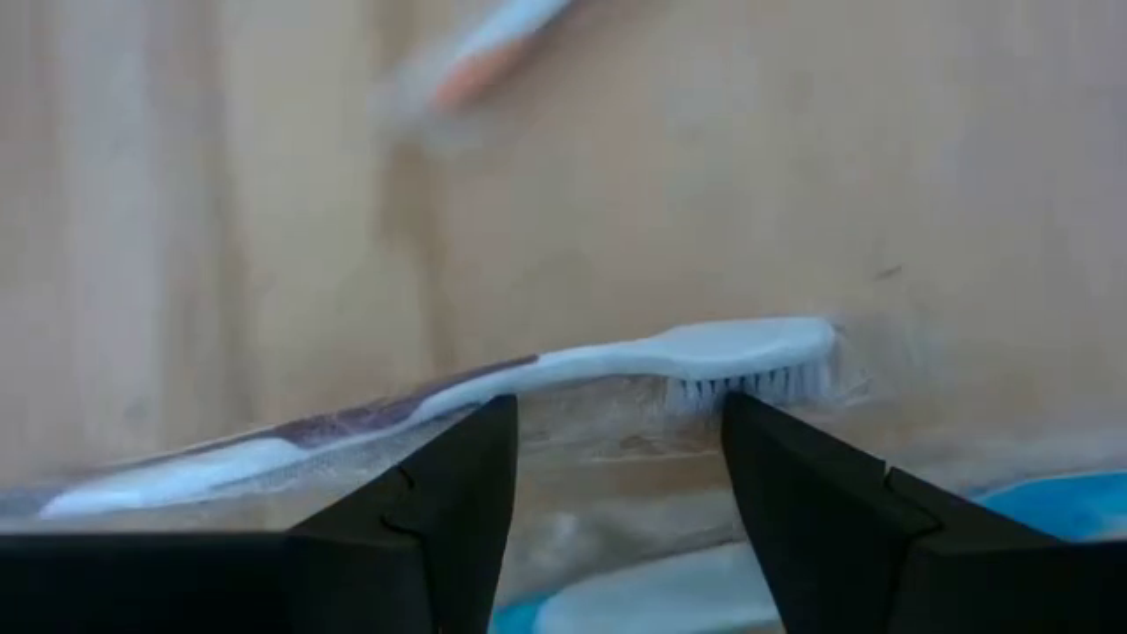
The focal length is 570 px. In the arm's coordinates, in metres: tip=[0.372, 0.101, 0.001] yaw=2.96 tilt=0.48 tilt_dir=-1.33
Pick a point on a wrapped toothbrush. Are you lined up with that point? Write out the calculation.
Wrapped toothbrush: at (581, 367)
Where the gripper would land: (620, 416)
Error right in the picture ≈ -0.007 m
Error up in the picture ≈ 0.009 m
Picture right, in the arm's axes = (cos(yaw), sin(yaw)) = (cos(2.96), sin(2.96)) = (-0.984, 0.181)
Picture up, in the arm's axes = (-sin(yaw), cos(yaw)) = (-0.181, -0.984)
Move = error right × picture right + error up × picture up = -0.007 × (-0.984, 0.181) + 0.009 × (-0.181, -0.984) = (0.005, -0.010) m
New position = tip + move = (0.372, 0.101) + (0.005, -0.010) = (0.377, 0.091) m
Distance to move = √(0.005² + (-0.010)²) = 0.011 m
Lined up (within 0.02 m)? 0.011 < 0.02, so yes
